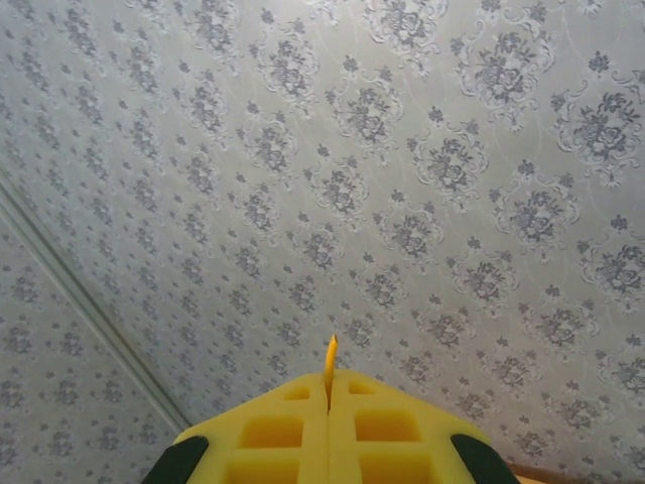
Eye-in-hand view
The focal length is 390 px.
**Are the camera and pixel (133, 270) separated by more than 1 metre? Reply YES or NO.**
NO

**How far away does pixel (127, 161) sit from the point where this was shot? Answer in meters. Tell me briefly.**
0.52 metres from the camera.

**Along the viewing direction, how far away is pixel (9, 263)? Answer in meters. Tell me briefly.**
It's 0.67 metres away.

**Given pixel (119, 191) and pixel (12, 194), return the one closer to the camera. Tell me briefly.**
Pixel (119, 191) is nearer.

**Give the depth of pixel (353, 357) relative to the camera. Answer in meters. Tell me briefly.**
0.55 metres.

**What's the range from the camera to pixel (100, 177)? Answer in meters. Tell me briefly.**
Close to 0.56 metres.

